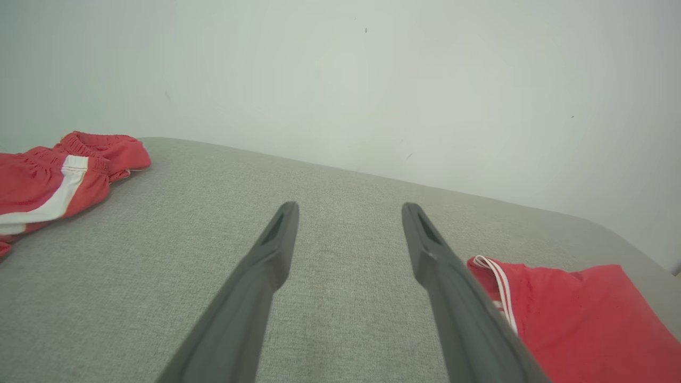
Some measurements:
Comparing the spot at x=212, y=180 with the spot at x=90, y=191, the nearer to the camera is the spot at x=90, y=191.
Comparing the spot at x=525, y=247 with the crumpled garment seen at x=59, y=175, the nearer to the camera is the crumpled garment seen at x=59, y=175.
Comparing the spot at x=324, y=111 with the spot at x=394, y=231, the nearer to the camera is the spot at x=394, y=231.
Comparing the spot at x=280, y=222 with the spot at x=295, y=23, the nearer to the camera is the spot at x=280, y=222.
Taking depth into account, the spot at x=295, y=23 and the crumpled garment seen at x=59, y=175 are 46.0 centimeters apart.
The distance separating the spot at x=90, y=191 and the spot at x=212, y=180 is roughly 12.1 centimeters.
